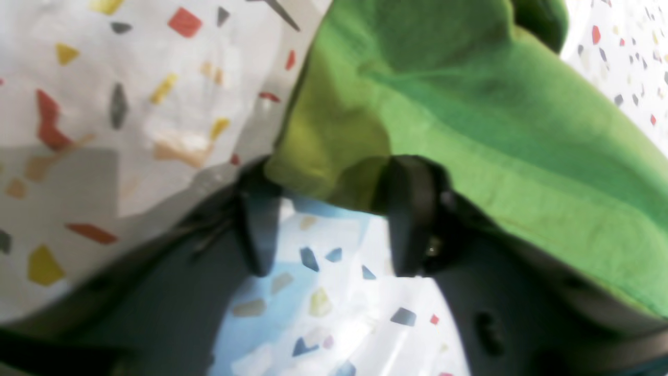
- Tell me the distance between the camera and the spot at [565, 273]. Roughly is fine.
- approx. 57 millimetres
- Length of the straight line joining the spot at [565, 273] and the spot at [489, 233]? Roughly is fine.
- approx. 17 millimetres
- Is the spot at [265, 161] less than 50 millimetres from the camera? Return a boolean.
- false
